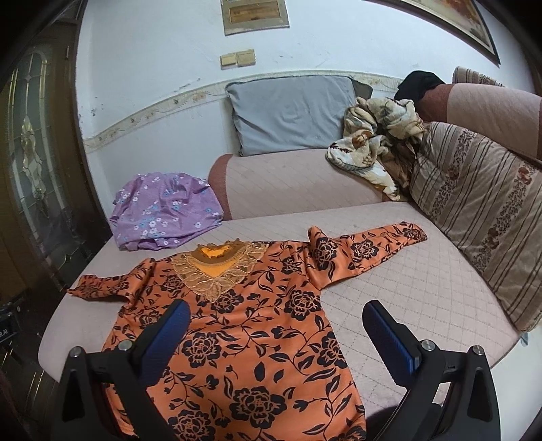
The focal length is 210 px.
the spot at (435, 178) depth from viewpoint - 55.7 centimetres
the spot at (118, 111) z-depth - 79.8 centimetres
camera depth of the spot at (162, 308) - 41.4 centimetres
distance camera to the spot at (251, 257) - 54.1 centimetres
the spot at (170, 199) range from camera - 71.7 centimetres
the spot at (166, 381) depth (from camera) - 25.9 centimetres
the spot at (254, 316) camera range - 38.6 centimetres
